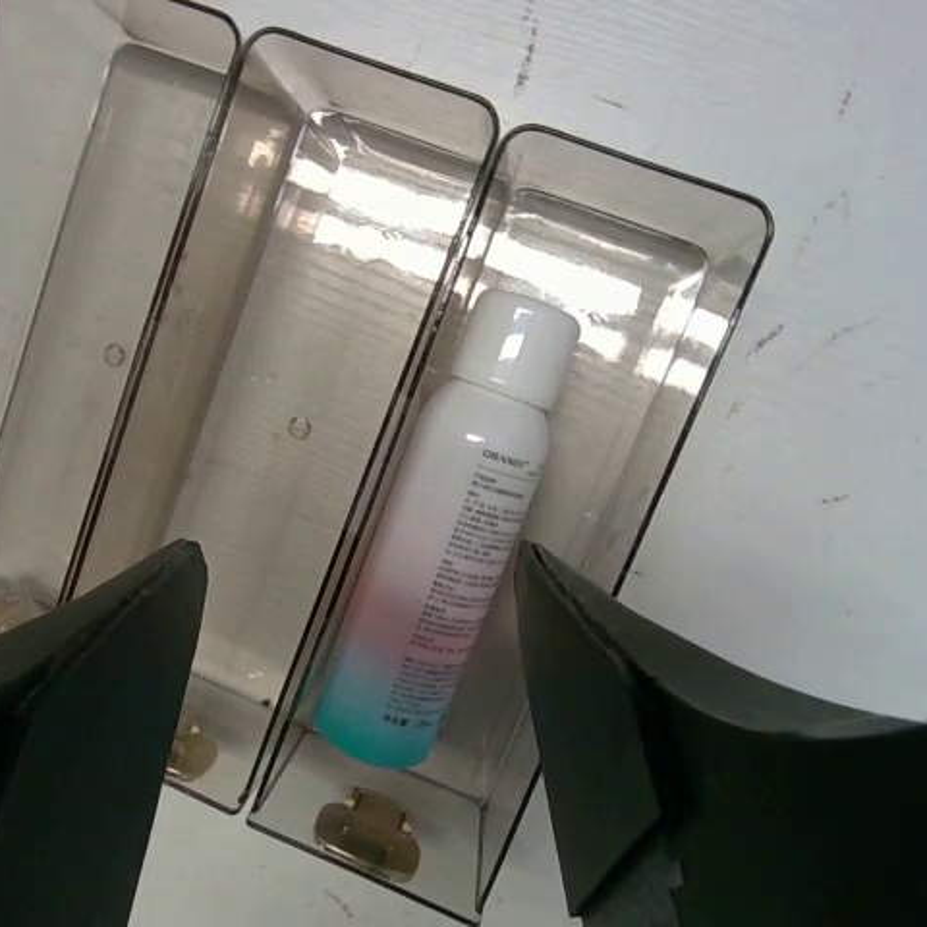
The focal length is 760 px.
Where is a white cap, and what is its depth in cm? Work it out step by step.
Pixel: (516, 346)
Edges: (464, 327), (567, 364)
Size in pixels = sqrt((567 - 464)^2 + (364 - 327)^2) = 109 px
Real size ≈ 3.4 cm
Depth = focal length * real size / size in pixels = 760 * 3.4 / 109 = 23.7 cm
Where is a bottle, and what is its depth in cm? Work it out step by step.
Pixel: (470, 474)
Edges: (361, 760), (535, 299)
Size in pixels = sqrt((535 - 361)^2 + (760 - 299)^2) = 493 px
Real size ≈ 15.8 cm
Depth = focal length * real size / size in pixels = 760 * 15.8 / 493 = 24.4 cm
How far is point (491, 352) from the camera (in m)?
0.23
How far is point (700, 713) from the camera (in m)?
0.07
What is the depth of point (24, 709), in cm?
7.8
